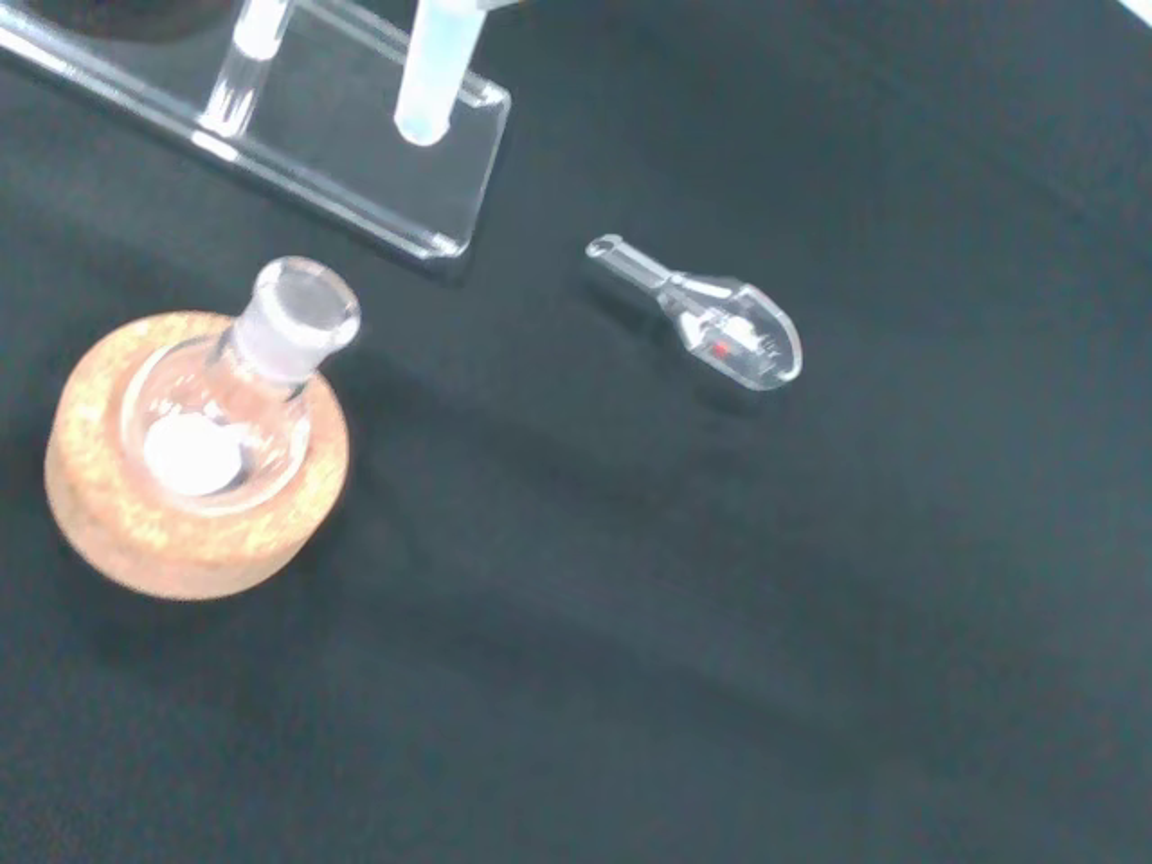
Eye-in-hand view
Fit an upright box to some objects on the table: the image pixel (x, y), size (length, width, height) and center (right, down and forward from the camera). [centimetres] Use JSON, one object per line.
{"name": "small glass flask", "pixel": [215, 423], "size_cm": [4.8, 3.7, 9.8], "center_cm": [-9.3, -0.4, 29.6]}

